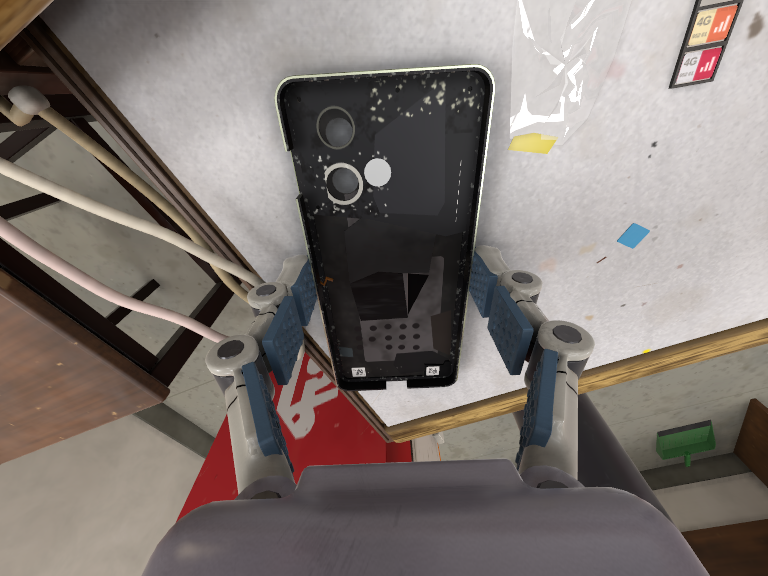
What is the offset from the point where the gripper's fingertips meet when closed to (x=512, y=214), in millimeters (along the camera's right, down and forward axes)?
(56, -32, 0)

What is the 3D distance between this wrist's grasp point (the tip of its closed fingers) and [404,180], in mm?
46

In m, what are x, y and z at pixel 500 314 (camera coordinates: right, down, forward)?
(0.044, 0.010, 0.111)

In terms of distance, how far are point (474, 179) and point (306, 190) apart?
7.1 centimetres

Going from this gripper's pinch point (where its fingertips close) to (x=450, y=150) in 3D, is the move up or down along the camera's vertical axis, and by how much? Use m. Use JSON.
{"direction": "up", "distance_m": 0.053}

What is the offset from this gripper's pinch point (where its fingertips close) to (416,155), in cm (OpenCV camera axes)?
(0.9, -5.1, -2.0)

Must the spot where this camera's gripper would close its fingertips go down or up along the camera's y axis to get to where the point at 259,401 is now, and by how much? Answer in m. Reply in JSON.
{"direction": "down", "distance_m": 0.031}

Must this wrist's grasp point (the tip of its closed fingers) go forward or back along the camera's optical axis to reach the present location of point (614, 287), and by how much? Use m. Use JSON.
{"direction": "forward", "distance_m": 0.024}

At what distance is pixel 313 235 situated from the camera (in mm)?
138

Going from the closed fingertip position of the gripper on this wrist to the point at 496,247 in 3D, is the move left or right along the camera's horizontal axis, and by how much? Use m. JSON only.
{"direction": "right", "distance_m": 0.052}

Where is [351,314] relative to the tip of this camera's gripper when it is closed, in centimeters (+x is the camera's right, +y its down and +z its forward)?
(-2.2, 1.7, 2.6)

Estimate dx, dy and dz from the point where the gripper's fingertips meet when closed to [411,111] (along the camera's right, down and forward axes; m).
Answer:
(0.006, -0.064, -0.029)

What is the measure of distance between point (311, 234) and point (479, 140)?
8.1cm

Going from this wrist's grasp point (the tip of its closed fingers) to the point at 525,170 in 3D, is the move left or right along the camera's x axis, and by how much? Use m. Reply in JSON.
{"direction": "right", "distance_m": 0.057}

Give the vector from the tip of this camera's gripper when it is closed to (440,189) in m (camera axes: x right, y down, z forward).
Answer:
(0.020, -0.040, -0.013)

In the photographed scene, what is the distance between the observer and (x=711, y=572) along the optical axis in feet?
4.584

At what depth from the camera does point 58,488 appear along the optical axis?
0.985 metres

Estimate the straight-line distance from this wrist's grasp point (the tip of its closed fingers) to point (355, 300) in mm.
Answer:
29

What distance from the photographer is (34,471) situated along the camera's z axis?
0.952 m

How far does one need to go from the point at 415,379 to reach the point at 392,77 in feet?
0.532
